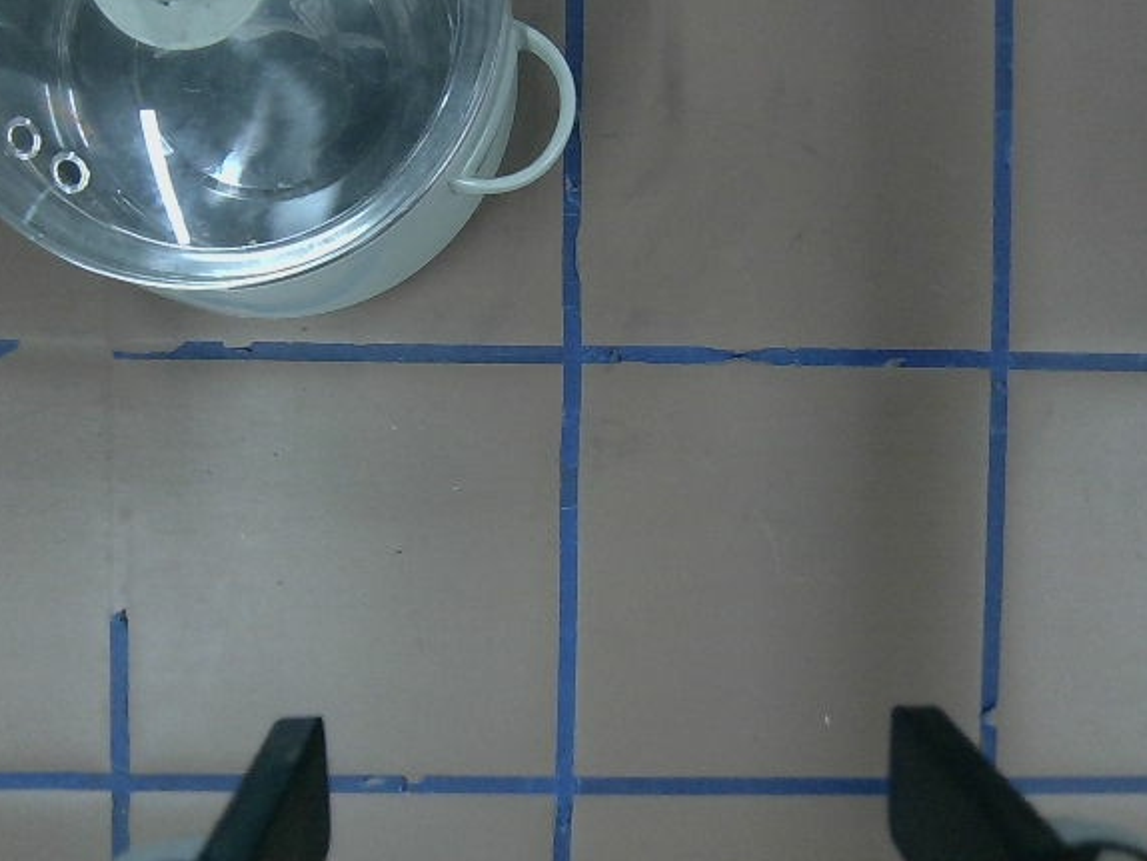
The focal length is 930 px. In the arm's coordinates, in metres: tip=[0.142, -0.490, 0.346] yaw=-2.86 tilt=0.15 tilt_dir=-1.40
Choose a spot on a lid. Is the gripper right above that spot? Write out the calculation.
Lid: pixel (198, 102)
Spot straight below the gripper: (548, 526)
Error right in the picture ≈ -0.169 m
Error up in the picture ≈ 0.215 m
Picture right, in the arm's axes = (cos(yaw), sin(yaw)) = (cos(-2.86), sin(-2.86)) = (-0.961, -0.278)
Picture up, in the arm's axes = (-sin(yaw), cos(yaw)) = (0.278, -0.961)
Move = error right × picture right + error up × picture up = -0.169 × (-0.961, -0.278) + 0.215 × (0.278, -0.961) = (0.222, -0.160) m
New position = tip + move = (0.142, -0.490) + (0.222, -0.160) = (0.364, -0.650) m
Distance to move = √(0.222² + (-0.160)²) = 0.274 m
Lined up (within 0.02 m)? 0.274 ≥ 0.02, so no
